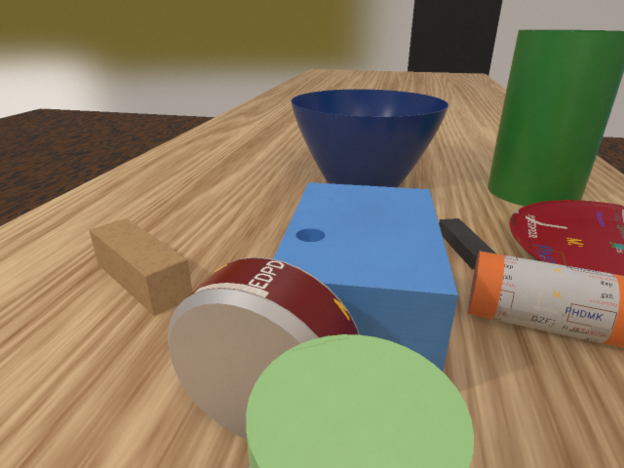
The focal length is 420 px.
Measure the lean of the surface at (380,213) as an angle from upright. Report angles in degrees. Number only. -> 90
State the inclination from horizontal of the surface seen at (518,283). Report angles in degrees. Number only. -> 46
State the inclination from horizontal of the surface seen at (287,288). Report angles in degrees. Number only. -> 20
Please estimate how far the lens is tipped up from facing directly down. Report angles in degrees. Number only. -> 63
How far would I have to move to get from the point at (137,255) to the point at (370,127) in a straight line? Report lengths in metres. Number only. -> 0.246
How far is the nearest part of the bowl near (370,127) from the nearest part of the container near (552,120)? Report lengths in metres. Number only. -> 0.058
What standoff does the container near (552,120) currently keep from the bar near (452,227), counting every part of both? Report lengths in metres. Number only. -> 0.105
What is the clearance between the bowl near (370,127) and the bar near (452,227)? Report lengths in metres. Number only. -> 0.090
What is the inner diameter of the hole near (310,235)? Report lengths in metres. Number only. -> 0.017
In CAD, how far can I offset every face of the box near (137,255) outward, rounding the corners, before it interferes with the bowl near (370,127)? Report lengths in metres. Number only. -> 0.206
